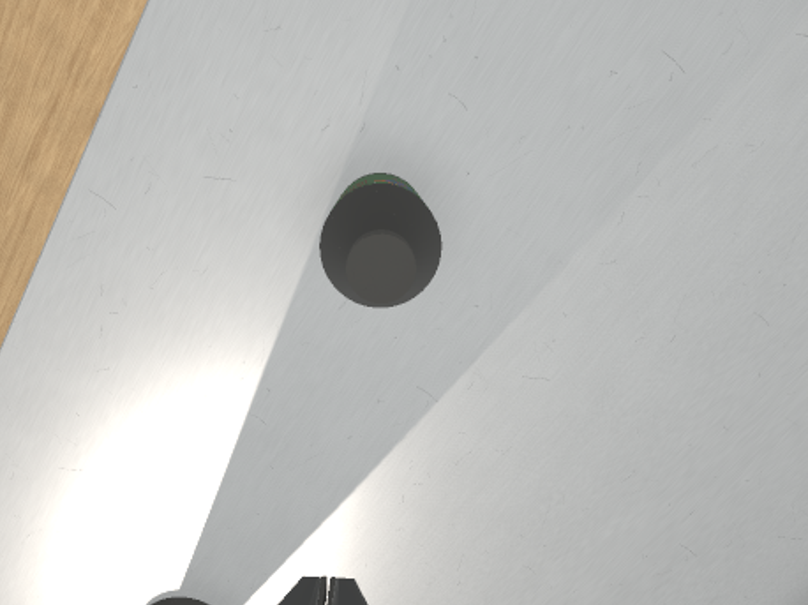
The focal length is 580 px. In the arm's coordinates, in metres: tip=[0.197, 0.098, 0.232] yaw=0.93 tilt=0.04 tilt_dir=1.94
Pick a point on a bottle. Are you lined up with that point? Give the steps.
Bottle: pixel (380, 251)
Spot straight below the gripper: (363, 269)
Gap right in the picture ≈ 0.011 m
Gap up in the picture ≈ 0.043 m
Picture right, in the arm's axes = (cos(yaw), sin(yaw)) = (cos(0.93), sin(0.93)) = (0.598, 0.802)
Picture up, in the arm's axes = (-sin(yaw), cos(yaw)) = (-0.802, 0.598)
Move = gap right × picture right + gap up × picture up = 0.011 × (0.598, 0.802) + 0.043 × (-0.802, 0.598) = (-0.028, 0.035) m
Goal = tip + move = (0.197, 0.098) + (-0.028, 0.035) = (0.169, 0.133) m
Distance to move = √((-0.028)² + 0.035²) = 0.045 m
Lined up (within 0.02 m)? 0.045 ≥ 0.02, so no
